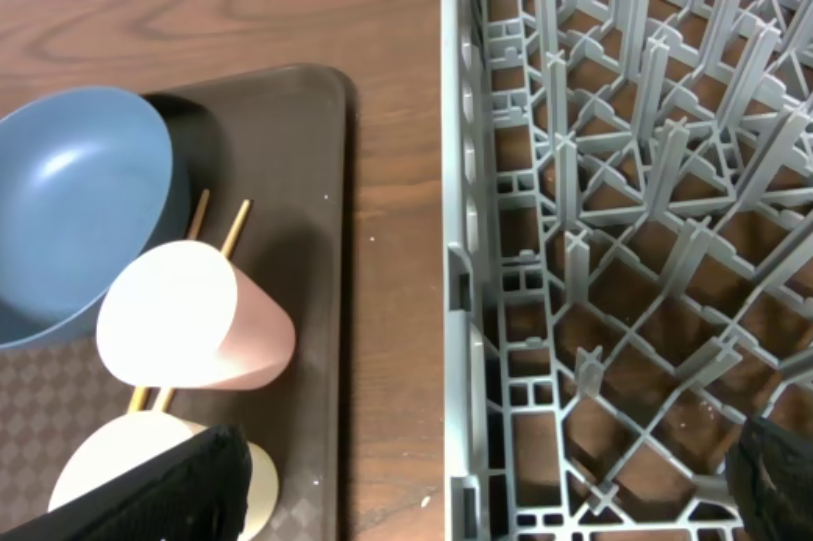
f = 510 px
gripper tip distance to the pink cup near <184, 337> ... 21.1 cm
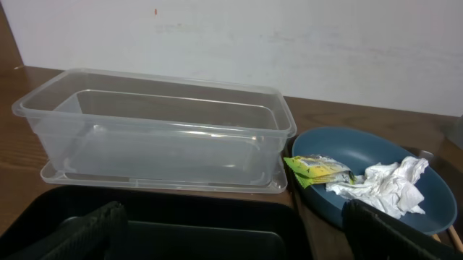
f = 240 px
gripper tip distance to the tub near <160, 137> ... 20.1 cm
